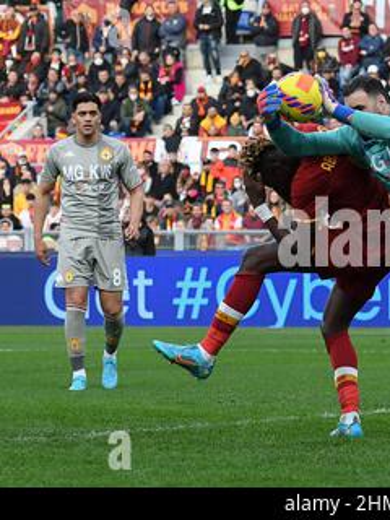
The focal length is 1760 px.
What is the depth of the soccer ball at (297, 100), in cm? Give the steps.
Edge pixels: (300, 71), (300, 122)
Physical size ~ 29.4 cm
Size in pixels = 122 - 71 = 51 px
Distance = focal length * physical size / size in pixels = 1760 * 29.4 / 51 = 1014.6 cm
